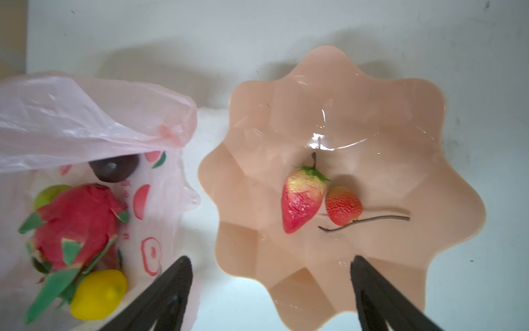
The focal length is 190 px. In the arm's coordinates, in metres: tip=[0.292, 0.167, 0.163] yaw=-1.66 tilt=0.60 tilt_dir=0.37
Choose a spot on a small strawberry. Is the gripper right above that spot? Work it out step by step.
Small strawberry: at (344, 207)
Spot straight below the gripper: (298, 219)
Gap right in the image ≈ 0.049 m
Gap up in the image ≈ 0.014 m
Image right, in the arm's axes = (cos(yaw), sin(yaw)) = (cos(-1.66), sin(-1.66)) = (-0.089, -0.996)
Image up, in the arm's axes = (-sin(yaw), cos(yaw)) = (0.996, -0.089)
Move = gap right · image right + gap up · image up = 0.049 · (-0.089, -0.996) + 0.014 · (0.996, -0.089) = (0.010, -0.050) m
Goal = tip + move = (0.292, 0.167) + (0.010, -0.050) = (0.302, 0.117) m
Length of the move = √(0.010² + (-0.050)²) = 0.051 m
Lined up (within 0.02 m)? 0.051 ≥ 0.02, so no
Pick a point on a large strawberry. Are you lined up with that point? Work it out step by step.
Large strawberry: at (304, 189)
Spot straight below the gripper: (298, 219)
Gap right in the image ≈ 0.007 m
Gap up in the image ≈ 0.032 m
Image right, in the arm's axes = (cos(yaw), sin(yaw)) = (cos(-1.66), sin(-1.66)) = (-0.089, -0.996)
Image up, in the arm's axes = (-sin(yaw), cos(yaw)) = (0.996, -0.089)
Move = gap right · image right + gap up · image up = 0.007 · (-0.089, -0.996) + 0.032 · (0.996, -0.089) = (0.031, -0.010) m
Goal = tip + move = (0.292, 0.167) + (0.031, -0.010) = (0.323, 0.157) m
Length of the move = √(0.031² + (-0.010)²) = 0.033 m
Lined up (within 0.02 m)? 0.033 ≥ 0.02, so no
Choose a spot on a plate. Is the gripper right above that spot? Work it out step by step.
Plate: at (370, 123)
Spot straight below the gripper: (298, 219)
Gap right in the image ≈ 0.076 m
Gap up in the image ≈ 0.099 m
Image right, in the arm's axes = (cos(yaw), sin(yaw)) = (cos(-1.66), sin(-1.66)) = (-0.089, -0.996)
Image up, in the arm's axes = (-sin(yaw), cos(yaw)) = (0.996, -0.089)
Move = gap right · image right + gap up · image up = 0.076 · (-0.089, -0.996) + 0.099 · (0.996, -0.089) = (0.092, -0.085) m
Goal = tip + move = (0.292, 0.167) + (0.092, -0.085) = (0.384, 0.082) m
Length of the move = √(0.092² + (-0.085)²) = 0.125 m
Lined up (within 0.02 m)? 0.125 ≥ 0.02, so no
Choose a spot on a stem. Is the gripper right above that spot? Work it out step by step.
Stem: at (386, 216)
Spot straight below the gripper: (298, 219)
Gap right in the image ≈ 0.092 m
Gap up in the image ≈ 0.005 m
Image right, in the arm's axes = (cos(yaw), sin(yaw)) = (cos(-1.66), sin(-1.66)) = (-0.089, -0.996)
Image up, in the arm's axes = (-sin(yaw), cos(yaw)) = (0.996, -0.089)
Move = gap right · image right + gap up · image up = 0.092 · (-0.089, -0.996) + 0.005 · (0.996, -0.089) = (-0.003, -0.092) m
Goal = tip + move = (0.292, 0.167) + (-0.003, -0.092) = (0.289, 0.075) m
Length of the move = √((-0.003)² + (-0.092)²) = 0.092 m
Lined up (within 0.02 m)? 0.092 ≥ 0.02, so no
